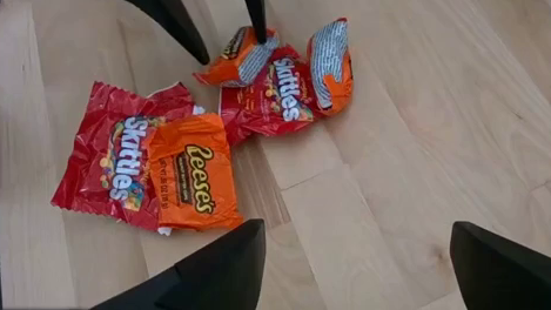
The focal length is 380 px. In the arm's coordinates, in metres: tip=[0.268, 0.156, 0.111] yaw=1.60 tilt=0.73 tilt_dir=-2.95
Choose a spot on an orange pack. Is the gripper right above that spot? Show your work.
Orange pack: pixel (188, 147)
Going straight down, the gripper lands at: (374, 270)
Error right in the picture ≈ -0.109 m
Error up in the picture ≈ 0.070 m
Picture right, in the arm's axes = (cos(yaw), sin(yaw)) = (cos(1.60), sin(1.60)) = (-0.029, 1.000)
Picture up, in the arm's axes = (-sin(yaw), cos(yaw)) = (-1.000, -0.029)
Move = error right × picture right + error up × picture up = -0.109 × (-0.029, 1.000) + 0.070 × (-1.000, -0.029) = (-0.067, -0.111) m
Target = tip + move = (0.268, 0.156) + (-0.067, -0.111) = (0.201, 0.045) m
Length of the move = √((-0.067)² + (-0.111)²) = 0.130 m
Lined up (within 0.02 m)? 0.130 ≥ 0.02, so no
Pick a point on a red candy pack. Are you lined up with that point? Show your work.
Red candy pack: pixel (105, 188)
Going straight down, the gripper lands at: (374, 270)
Error right in the picture ≈ -0.161 m
Error up in the picture ≈ 0.047 m
Picture right, in the arm's axes = (cos(yaw), sin(yaw)) = (cos(1.60), sin(1.60)) = (-0.029, 1.000)
Picture up, in the arm's axes = (-sin(yaw), cos(yaw)) = (-1.000, -0.029)
Move = error right × picture right + error up × picture up = -0.161 × (-0.029, 1.000) + 0.047 × (-1.000, -0.029) = (-0.042, -0.162) m
Target = tip + move = (0.268, 0.156) + (-0.042, -0.162) = (0.226, -0.006) m
Length of the move = √((-0.042)² + (-0.162)²) = 0.167 m
Lined up (within 0.02 m)? 0.167 ≥ 0.02, so no
